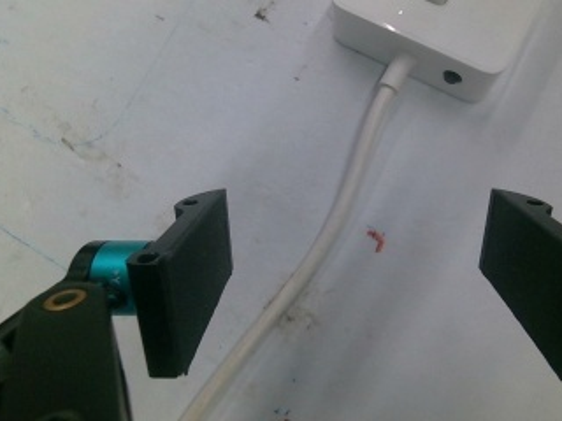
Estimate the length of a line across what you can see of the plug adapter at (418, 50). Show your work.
Physical span ≈ 7.4 cm
Edge pixels: (355, 50), (518, 50)
Span in the image = 518 - 355 = 163 px
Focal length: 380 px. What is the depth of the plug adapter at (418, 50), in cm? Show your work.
Depth = focal length × physical span / span in the image = 380 × 7.4 / 163 = 17.3 cm
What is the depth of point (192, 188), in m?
0.19
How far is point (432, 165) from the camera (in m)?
0.18
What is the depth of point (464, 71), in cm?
16.5
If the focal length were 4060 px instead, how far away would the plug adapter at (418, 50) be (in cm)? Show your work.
Depth = focal length × physical span / span in the image = 4060 × 7.4 / 163 = 184.3 cm
